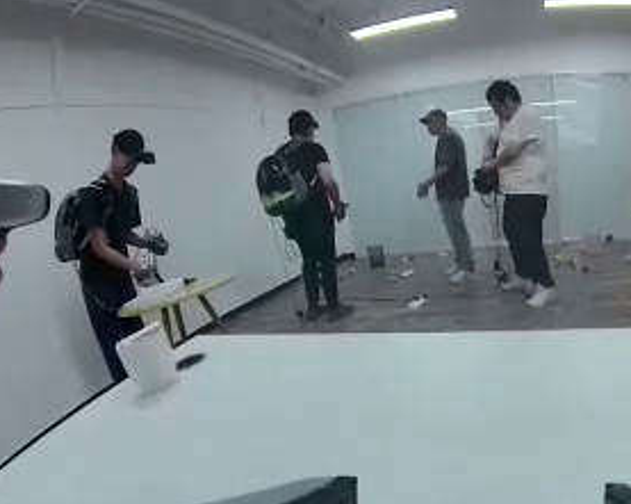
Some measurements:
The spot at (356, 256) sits 206.0 inches from the camera.
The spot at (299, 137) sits 107.5 inches from the camera.
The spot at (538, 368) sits 11.0 inches from the camera.
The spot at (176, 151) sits 125.7 inches from the camera.
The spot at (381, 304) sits 113.8 inches from the camera.
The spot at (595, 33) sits 120.0 inches from the camera.
